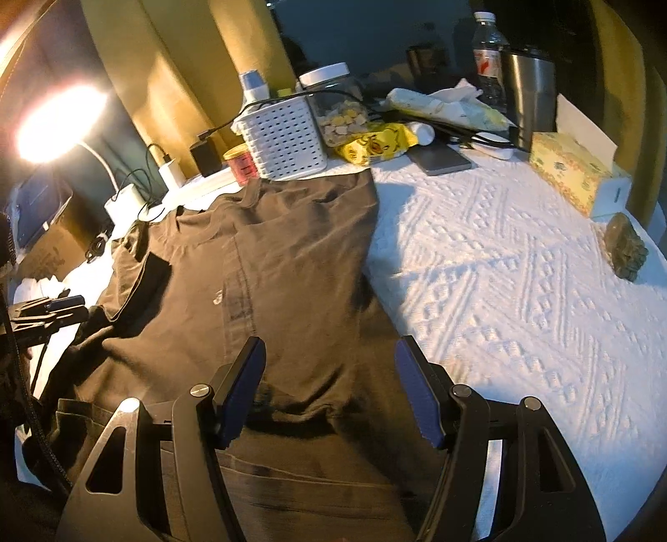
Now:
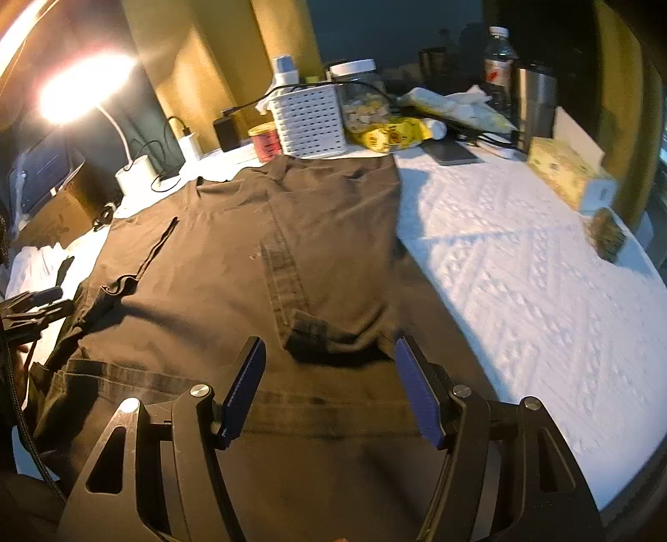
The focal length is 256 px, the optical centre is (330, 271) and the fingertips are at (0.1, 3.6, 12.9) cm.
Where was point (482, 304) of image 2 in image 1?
[465, 360]
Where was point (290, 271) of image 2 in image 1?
[246, 320]
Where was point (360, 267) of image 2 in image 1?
[318, 318]
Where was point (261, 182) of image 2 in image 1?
[229, 213]
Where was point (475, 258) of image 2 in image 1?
[462, 297]
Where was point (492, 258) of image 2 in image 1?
[483, 295]
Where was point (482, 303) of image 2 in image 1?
[465, 359]
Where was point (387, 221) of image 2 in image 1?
[352, 257]
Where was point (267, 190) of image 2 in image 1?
[234, 223]
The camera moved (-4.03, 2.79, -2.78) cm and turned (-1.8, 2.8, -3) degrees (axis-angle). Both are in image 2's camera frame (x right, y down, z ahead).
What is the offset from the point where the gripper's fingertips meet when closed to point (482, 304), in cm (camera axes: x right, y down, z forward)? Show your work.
In image 1: (465, 360)
Lens distortion: too large to triangulate
Estimated depth ≈ 16.0 cm
Right of the camera ≈ 10.9 cm
Down from the camera ≈ 2.3 cm
From the fingertips = (right, down, depth) - fingertips = (10.9, 2.3, 16.0) - (0.1, 3.6, 12.9) = (10.8, -1.3, 3.1) cm
Is that point where the fingertips would close? no
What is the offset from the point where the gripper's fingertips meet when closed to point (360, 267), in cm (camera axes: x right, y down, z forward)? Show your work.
In image 1: (318, 318)
Lens distortion: small
Without the rotation = (318, 318) rotated by (1.8, -2.8, 3) degrees = (303, 309)
Disparity in x = 303 - 360 = -57 px
Pixels from centre = 303 - 330 = -27 px
Depth = (focal length × move right - pixels from centre × move ahead) / disparity = (256 × (-4.03) - (-27) × (-2.78)) / (-57) = (-1031.68 - 75.06) / (-57) = -1106.74 / (-57) = 19.4 cm
Right of the camera = (x - centre x) × depth / focal length = (360 - 330) × 19.4 / 256 = 2.3 cm
Down from the camera = (y - centre y) × depth / focal length = (267 - 271) × 19.4 / 256 = -0.3 cm
From the fingertips = (right, down, depth) - fingertips = (2.3, -0.3, 19.4) - (0.1, 3.6, 12.9) = (2.2, -3.9, 6.5) cm
Is that point where the fingertips would close? no
